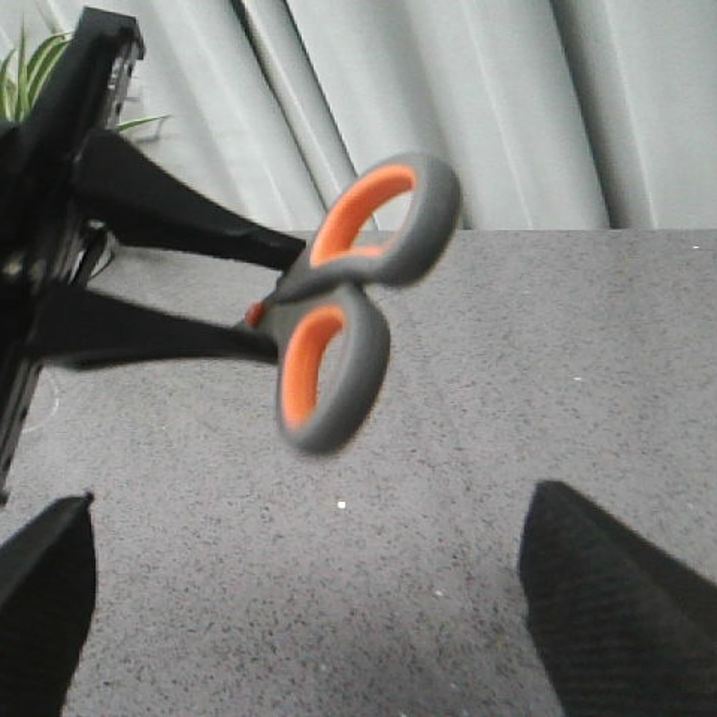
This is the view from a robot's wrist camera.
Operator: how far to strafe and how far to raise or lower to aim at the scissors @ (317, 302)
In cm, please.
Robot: 0.2 centimeters right and 1.0 centimeters up
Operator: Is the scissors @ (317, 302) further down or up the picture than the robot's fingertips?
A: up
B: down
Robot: A
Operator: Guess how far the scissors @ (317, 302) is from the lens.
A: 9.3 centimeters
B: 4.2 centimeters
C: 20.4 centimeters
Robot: C
